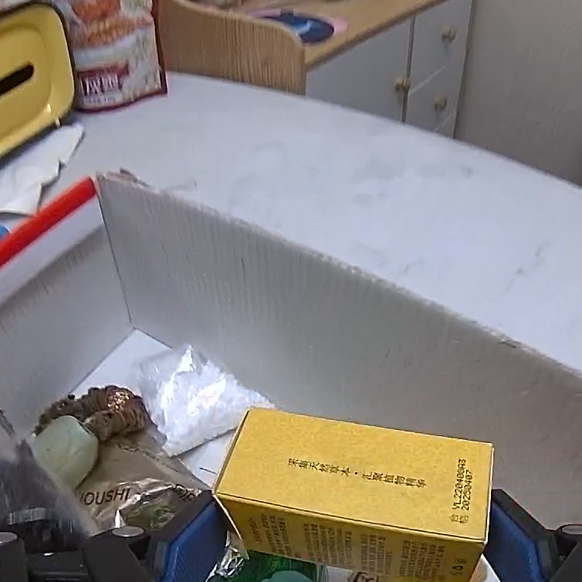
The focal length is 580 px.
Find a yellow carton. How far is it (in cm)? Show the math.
Pixel: (304, 488)
Opposite edges: (219, 475), (487, 517)
Size in the image = √((487 − 219)² + (517 − 475)²) = 271 px
True size ≈ 5.6 cm
Depth = focal length × true size / size in the image = 580 × 5.6 / 271 = 12.0 cm
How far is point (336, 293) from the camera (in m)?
0.218
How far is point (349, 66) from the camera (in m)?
0.621
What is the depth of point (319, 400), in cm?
26.9
